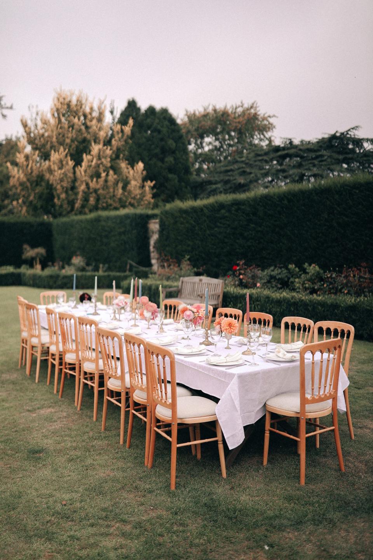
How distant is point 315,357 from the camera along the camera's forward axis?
389cm

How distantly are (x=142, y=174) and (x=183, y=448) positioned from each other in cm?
2530

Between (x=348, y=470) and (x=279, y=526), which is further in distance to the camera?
(x=348, y=470)

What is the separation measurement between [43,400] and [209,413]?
2790mm

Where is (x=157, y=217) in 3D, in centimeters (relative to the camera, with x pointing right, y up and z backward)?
(-116, 247, -1752)

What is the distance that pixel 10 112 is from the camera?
2425cm

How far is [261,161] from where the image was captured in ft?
76.9

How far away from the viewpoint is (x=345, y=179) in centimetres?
962

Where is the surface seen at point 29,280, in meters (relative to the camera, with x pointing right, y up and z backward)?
(-7.01, -0.01, -19.77)

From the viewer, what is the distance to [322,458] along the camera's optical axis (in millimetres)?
3791

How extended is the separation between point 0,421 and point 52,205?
2369 centimetres

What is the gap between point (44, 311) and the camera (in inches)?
269

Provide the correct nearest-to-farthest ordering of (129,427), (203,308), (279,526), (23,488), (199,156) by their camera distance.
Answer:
1. (279,526)
2. (23,488)
3. (129,427)
4. (203,308)
5. (199,156)

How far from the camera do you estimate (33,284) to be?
19609 millimetres

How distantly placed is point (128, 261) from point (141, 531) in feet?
49.6

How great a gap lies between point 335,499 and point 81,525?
5.71ft

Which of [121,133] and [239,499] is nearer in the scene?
[239,499]

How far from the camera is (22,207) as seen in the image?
88.4ft

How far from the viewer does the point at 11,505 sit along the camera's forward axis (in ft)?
10.2

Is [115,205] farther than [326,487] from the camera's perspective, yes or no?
Yes

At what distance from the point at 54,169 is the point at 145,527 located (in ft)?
81.5

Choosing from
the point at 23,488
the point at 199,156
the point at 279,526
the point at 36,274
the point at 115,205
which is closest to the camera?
the point at 279,526

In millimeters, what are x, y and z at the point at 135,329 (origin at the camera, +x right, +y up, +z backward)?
(-601, -578, -5164)
